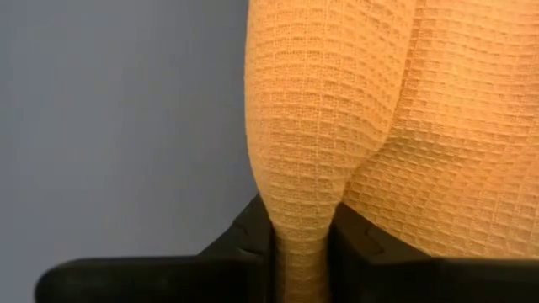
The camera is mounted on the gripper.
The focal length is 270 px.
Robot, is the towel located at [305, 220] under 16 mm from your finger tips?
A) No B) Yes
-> A
